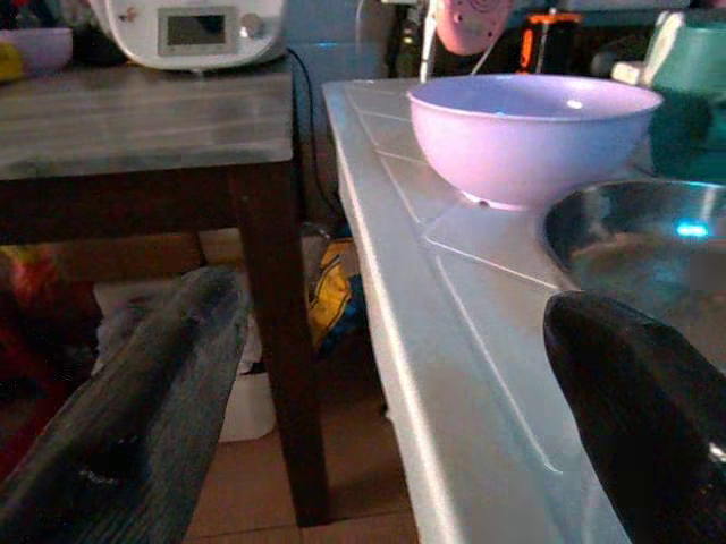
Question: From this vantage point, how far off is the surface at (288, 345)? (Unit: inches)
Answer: Estimated at 23.2 inches.

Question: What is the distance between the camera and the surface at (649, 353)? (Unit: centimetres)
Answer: Roughly 6.8 centimetres from the viewpoint.

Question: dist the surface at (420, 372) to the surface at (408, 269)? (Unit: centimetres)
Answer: Roughly 7.2 centimetres in a straight line.

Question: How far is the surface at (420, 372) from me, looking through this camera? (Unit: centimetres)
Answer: Estimated at 16.6 centimetres.

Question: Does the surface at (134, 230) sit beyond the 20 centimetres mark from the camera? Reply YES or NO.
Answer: YES

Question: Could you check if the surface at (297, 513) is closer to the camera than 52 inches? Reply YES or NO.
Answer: YES

